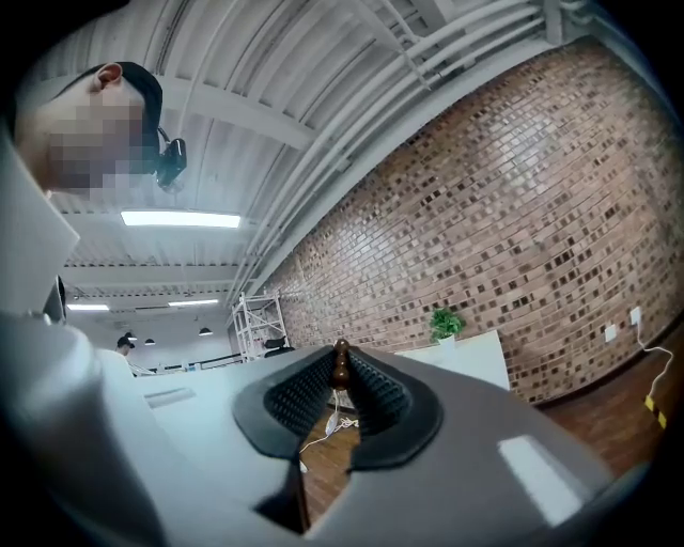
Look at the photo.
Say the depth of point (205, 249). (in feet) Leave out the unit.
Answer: 8.2
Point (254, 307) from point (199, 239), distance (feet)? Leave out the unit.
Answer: 5.6
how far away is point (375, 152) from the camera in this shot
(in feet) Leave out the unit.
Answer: 4.4
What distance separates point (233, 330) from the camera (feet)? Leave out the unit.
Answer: 12.0
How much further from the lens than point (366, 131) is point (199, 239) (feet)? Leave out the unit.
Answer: 2.9
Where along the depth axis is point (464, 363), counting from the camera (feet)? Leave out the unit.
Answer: 2.1
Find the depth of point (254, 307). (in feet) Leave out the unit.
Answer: 10.2
